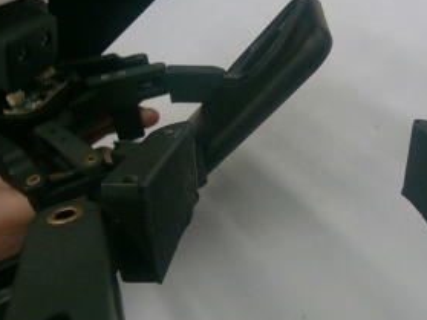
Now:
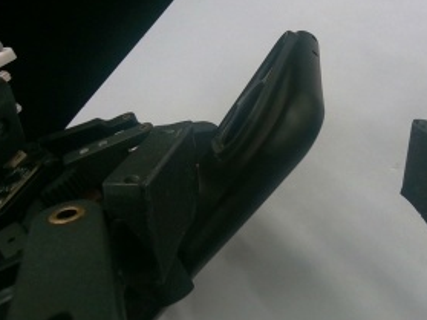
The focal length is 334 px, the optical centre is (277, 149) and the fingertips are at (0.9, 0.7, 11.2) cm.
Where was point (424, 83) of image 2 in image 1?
[403, 58]
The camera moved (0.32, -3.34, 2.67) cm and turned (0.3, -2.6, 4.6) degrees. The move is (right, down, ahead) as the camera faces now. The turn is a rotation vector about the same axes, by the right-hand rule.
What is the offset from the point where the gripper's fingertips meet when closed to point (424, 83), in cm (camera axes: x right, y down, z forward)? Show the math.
Same point in image 1: (403, 58)
Lens distortion: small
Without the rotation = (403, 58) rotated by (-0.3, 2.6, -4.6) degrees = (413, 48)
Parallax in y = 48 - 83 = -35 px
Pixels from centre = 48 - 149 = -101 px
Depth = (focal length · move down - pixels from centre · move ahead) / parallax = (334 · (-3.34) - (-101) · 2.67) / (-35) = (-1115.56 - (-269.67)) / (-35) = -845.89 / (-35) = 24.2 cm
Right of the camera = (x - centre x) · depth / focal length = (424 - 277) · 24.2 / 334 = 10.7 cm
Down from the camera = (y - centre y) · depth / focal length = (83 - 149) · 24.2 / 334 = -4.8 cm
From the fingertips = (right, down, depth) - fingertips = (10.7, -4.8, 24.2) - (0.9, 0.7, 11.2) = (9.8, -5.5, 13.0) cm
Would closing now pinch that exact spot? no
